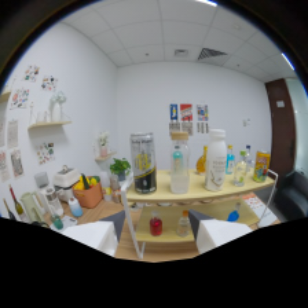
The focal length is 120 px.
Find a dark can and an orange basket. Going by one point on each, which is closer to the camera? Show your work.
Dark can: at (143, 164), depth ≈ 25.9 cm
Orange basket: at (88, 193), depth ≈ 64.3 cm
Comparison: 25.9 < 64.3
Closer to the camera: dark can
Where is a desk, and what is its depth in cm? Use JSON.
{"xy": [97, 212], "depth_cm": 64.7}
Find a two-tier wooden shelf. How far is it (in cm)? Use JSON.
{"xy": [200, 194], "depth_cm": 26.0}
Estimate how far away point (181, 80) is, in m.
1.811
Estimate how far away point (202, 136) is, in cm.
198.2
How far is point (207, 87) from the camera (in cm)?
178.4
